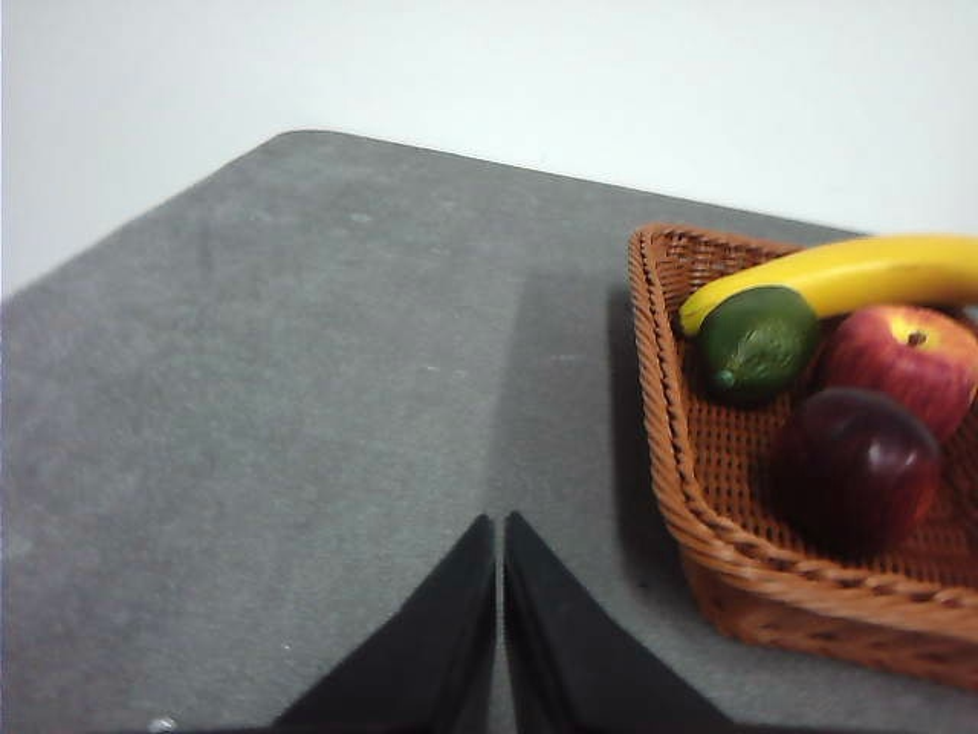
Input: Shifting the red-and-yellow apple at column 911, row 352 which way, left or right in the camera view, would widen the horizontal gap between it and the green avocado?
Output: right
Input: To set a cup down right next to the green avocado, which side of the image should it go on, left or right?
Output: right
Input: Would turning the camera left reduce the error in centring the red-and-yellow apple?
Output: no
